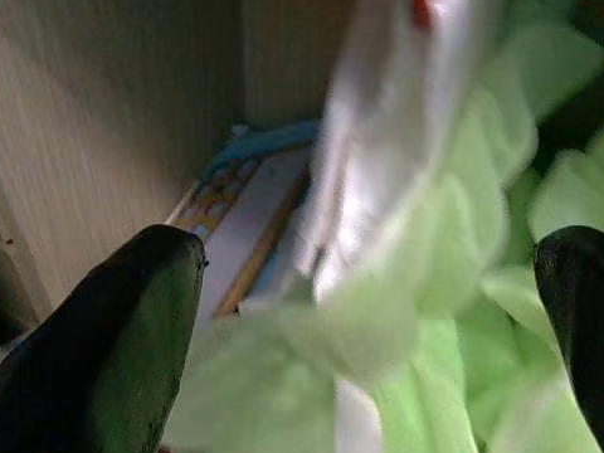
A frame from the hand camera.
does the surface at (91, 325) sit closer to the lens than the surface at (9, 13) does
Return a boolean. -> true
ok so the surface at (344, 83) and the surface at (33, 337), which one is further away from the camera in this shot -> the surface at (344, 83)
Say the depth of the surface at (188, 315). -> 9.5 cm
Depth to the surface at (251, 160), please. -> 68.6 cm
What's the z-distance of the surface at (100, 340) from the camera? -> 6.5 cm
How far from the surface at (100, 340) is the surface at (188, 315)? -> 3.0 cm
